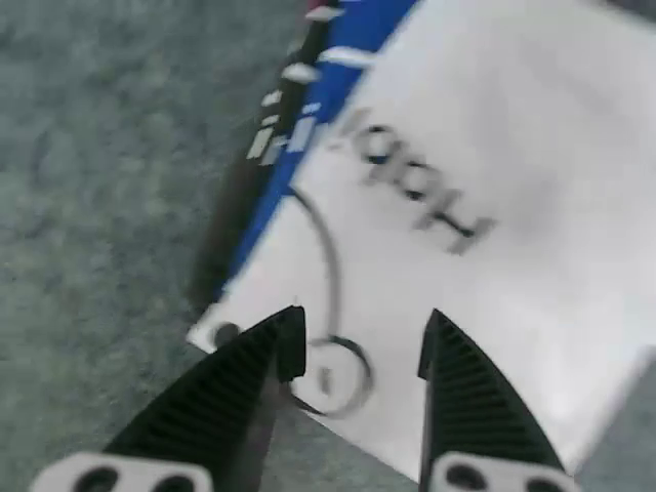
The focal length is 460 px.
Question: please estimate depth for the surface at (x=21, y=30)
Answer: Approximately 188 mm

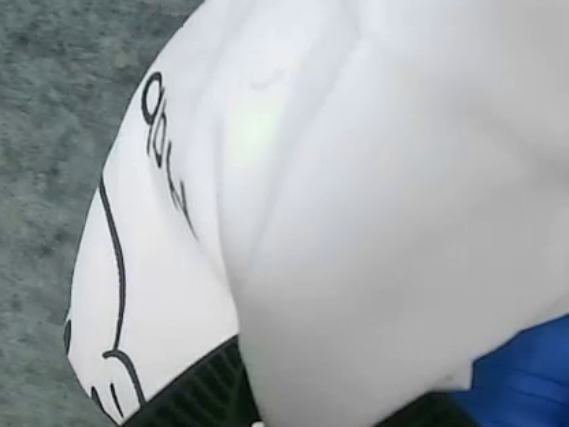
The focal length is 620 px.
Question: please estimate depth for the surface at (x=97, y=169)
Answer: Approximately 250 mm

